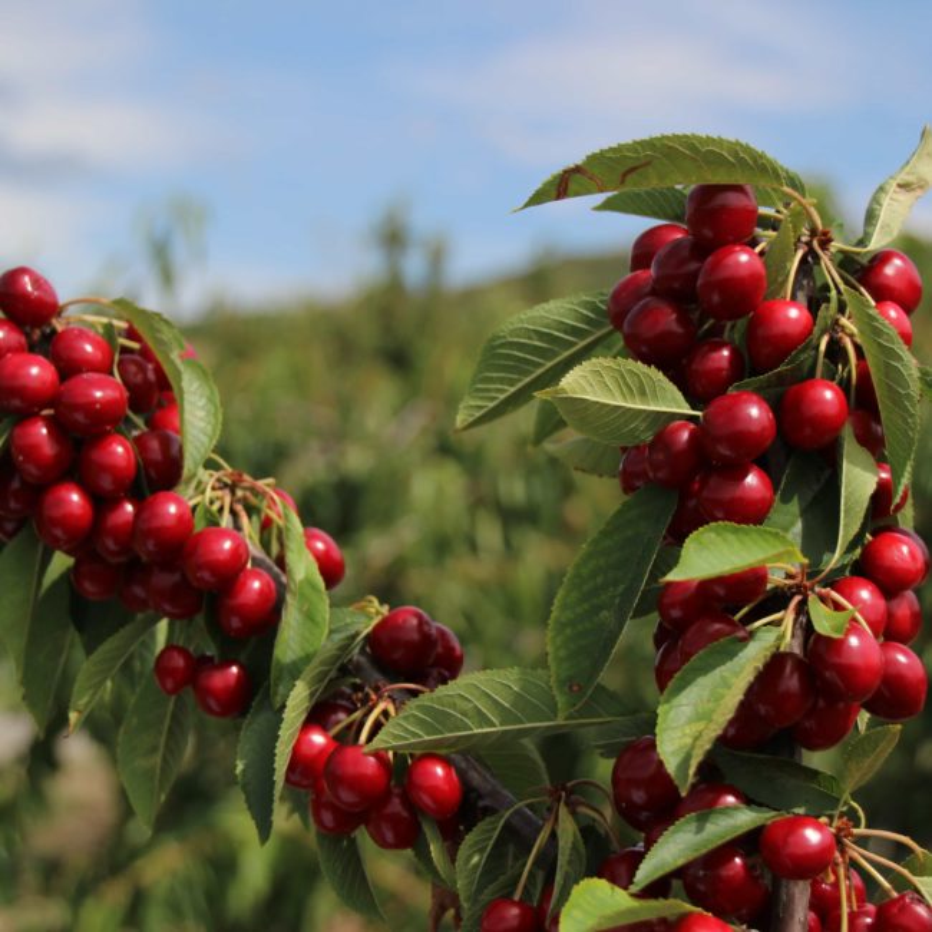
**Question:** How far do you reckon the green leaf at (667, 168) is from the cherry at (643, 785)?
**Answer:** 17.5 cm

**Question:** How far do you reckon the red cherry at (899, 684) is from the point at (637, 330)?
**Answer:** 12.7 cm

**Question:** How far do you reckon the point at (762, 650) is from the point at (145, 415)?
**Answer:** 29.1 cm

**Question:** how far away is the green leaf at (667, 168) from the camera in this shot
**Answer:** 53.1 cm

**Question:** Report the depth value at the cherry at (643, 785).
**Answer:** 52.3 cm

